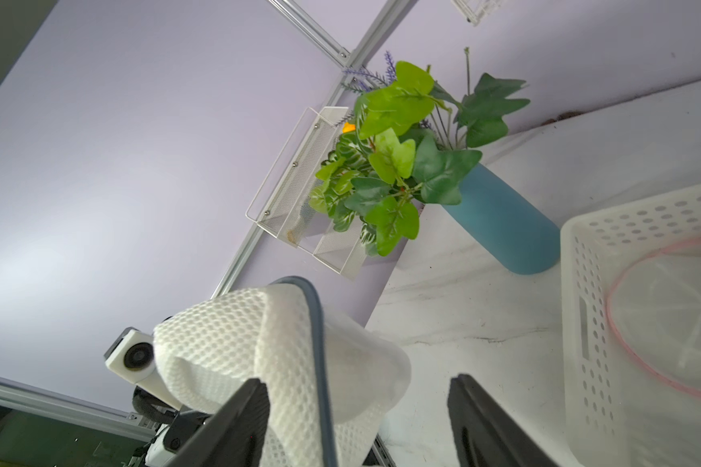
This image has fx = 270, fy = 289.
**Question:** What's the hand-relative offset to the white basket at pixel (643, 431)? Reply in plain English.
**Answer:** 0.290 meters to the right, 0.201 meters down and 0.103 meters forward in the gripper frame.

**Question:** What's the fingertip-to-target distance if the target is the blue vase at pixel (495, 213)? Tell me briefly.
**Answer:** Close to 0.356 meters.

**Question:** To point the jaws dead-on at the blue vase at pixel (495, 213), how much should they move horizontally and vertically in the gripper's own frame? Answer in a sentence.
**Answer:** Move the gripper 0.194 meters to the right and 0.056 meters down.

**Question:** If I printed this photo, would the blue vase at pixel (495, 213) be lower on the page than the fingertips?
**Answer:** No.

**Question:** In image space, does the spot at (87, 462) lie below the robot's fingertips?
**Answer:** Yes.

